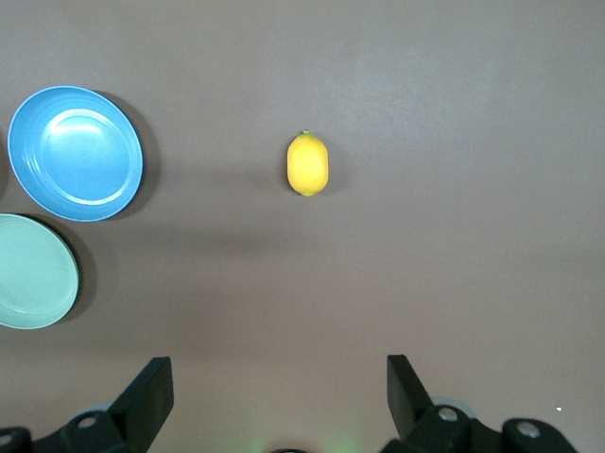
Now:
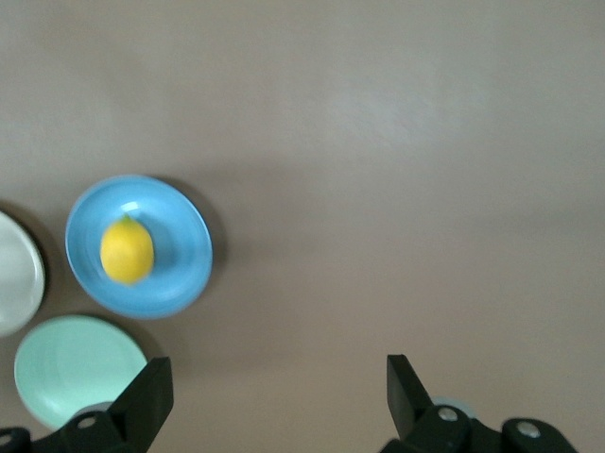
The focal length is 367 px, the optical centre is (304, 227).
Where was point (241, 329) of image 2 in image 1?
[165, 247]
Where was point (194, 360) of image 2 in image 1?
[120, 271]
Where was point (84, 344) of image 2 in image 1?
[19, 241]
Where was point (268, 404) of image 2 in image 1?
[185, 321]
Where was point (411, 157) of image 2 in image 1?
[335, 102]
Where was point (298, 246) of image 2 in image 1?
[224, 174]
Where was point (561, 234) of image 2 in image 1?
[468, 195]
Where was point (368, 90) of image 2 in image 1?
[300, 33]
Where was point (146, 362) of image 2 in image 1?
[74, 265]
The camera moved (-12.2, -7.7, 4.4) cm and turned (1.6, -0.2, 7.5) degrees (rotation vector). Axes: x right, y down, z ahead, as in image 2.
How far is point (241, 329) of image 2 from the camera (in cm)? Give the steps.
In image 1: (165, 247)
Lens distortion: small
With the camera's turn undone = (165, 247) rotated by (-1.6, 0.2, -7.5) degrees = (171, 275)
Disparity in x = 171 - 241 = -70 px
Pixels from centre = 171 - 304 = -133 px
Depth = (focal length * move right - pixels from centre * move ahead) / disparity = (367 * (-12.2) - (-133) * 4.4) / (-70) = (-4477.4 - (-585.2)) / (-70) = -3892.2 / (-70) = 55.6 cm
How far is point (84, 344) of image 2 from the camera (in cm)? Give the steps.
In image 1: (19, 241)
Lens distortion: small
With the camera's turn undone = (19, 241) rotated by (-1.6, 0.2, -7.5) degrees = (25, 288)
Disparity in x = 25 - 84 = -59 px
Pixels from centre = 25 - 304 = -279 px
Depth = (focal length * move right - pixels from centre * move ahead) / disparity = (367 * (-12.2) - (-279) * 4.4) / (-59) = (-4477.4 - (-1227.6)) / (-59) = -3249.8 / (-59) = 55.1 cm
